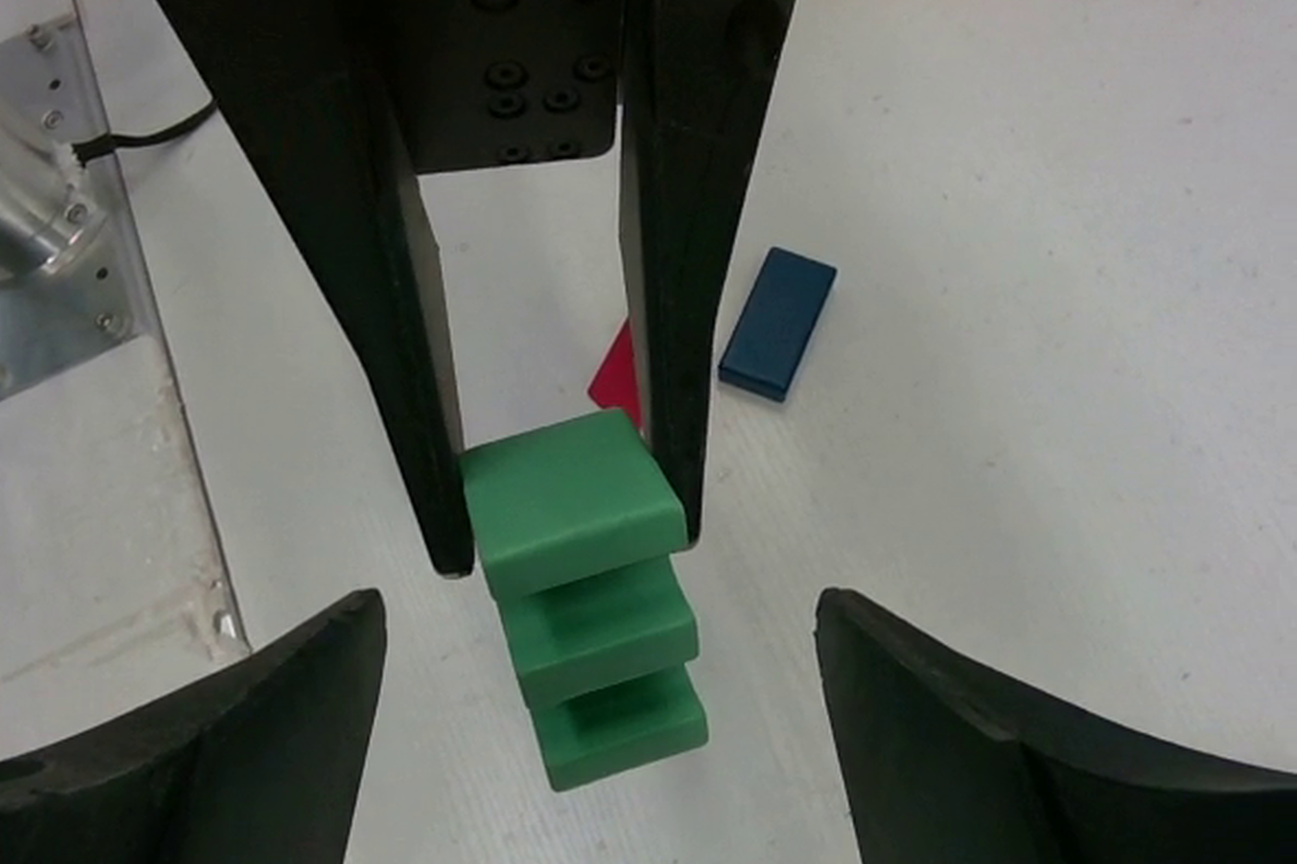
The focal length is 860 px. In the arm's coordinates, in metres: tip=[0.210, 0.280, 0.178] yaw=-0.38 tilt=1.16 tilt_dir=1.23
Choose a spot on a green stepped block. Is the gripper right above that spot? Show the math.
Green stepped block: at (576, 510)
Spot straight below the gripper: (606, 587)
Offset right in the image ≈ -0.002 m
Offset up in the image ≈ 0.009 m
Image right, in the arm's axes = (cos(yaw), sin(yaw)) = (cos(-0.38), sin(-0.38)) = (0.929, -0.371)
Image up, in the arm's axes = (-sin(yaw), cos(yaw)) = (0.371, 0.929)
Move = offset right * image right + offset up * image up = -0.002 * (0.929, -0.371) + 0.009 * (0.371, 0.929) = (0.001, 0.009) m
Goal = tip + move = (0.210, 0.280) + (0.001, 0.009) = (0.211, 0.289) m
Distance to move = sqrt(0.001^2 + 0.009^2) = 0.009 m
Lined up (within 0.02 m)? 0.009 < 0.02, so yes
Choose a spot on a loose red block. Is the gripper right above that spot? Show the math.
Loose red block: at (613, 368)
Spot straight below the gripper: (606, 587)
Offset right in the image ≈ -0.019 m
Offset up in the image ≈ 0.123 m
Image right, in the arm's axes = (cos(yaw), sin(yaw)) = (cos(-0.38), sin(-0.38)) = (0.929, -0.371)
Image up, in the arm's axes = (-sin(yaw), cos(yaw)) = (0.371, 0.929)
Move = offset right * image right + offset up * image up = -0.019 * (0.929, -0.371) + 0.123 * (0.371, 0.929) = (0.028, 0.121) m
Goal = tip + move = (0.210, 0.280) + (0.028, 0.121) = (0.238, 0.401) m
Distance to move = sqrt(0.028^2 + 0.121^2) = 0.124 m
Lined up (within 0.02 m)? 0.124 >= 0.02, so no
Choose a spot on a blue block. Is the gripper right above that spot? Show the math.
Blue block: at (779, 322)
Spot straight below the gripper: (606, 587)
Offset right in the image ≈ 0.050 m
Offset up in the image ≈ 0.135 m
Image right, in the arm's axes = (cos(yaw), sin(yaw)) = (cos(-0.38), sin(-0.38)) = (0.929, -0.371)
Image up, in the arm's axes = (-sin(yaw), cos(yaw)) = (0.371, 0.929)
Move = offset right * image right + offset up * image up = 0.050 * (0.929, -0.371) + 0.135 * (0.371, 0.929) = (0.097, 0.107) m
Goal = tip + move = (0.210, 0.280) + (0.097, 0.107) = (0.307, 0.387) m
Distance to move = sqrt(0.097^2 + 0.107^2) = 0.144 m
Lined up (within 0.02 m)? 0.144 >= 0.02, so no
